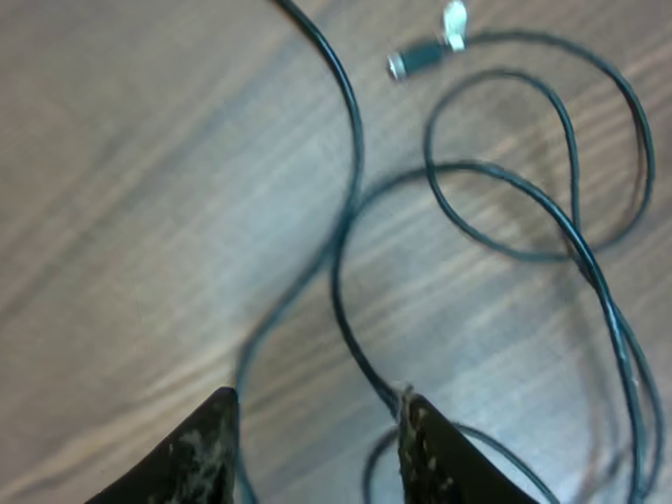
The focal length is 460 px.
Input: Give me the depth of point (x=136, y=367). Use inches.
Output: Point (x=136, y=367) sits about 9.3 inches away.
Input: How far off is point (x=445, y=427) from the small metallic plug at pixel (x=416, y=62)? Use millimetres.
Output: About 207 millimetres.
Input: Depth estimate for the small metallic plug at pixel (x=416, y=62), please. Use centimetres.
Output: I'd estimate 23.7 centimetres.
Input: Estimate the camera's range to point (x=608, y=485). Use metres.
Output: Close to 0.238 metres.
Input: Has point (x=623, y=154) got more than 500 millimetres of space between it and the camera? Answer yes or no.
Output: No
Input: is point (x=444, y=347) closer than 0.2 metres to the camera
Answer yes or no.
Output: No
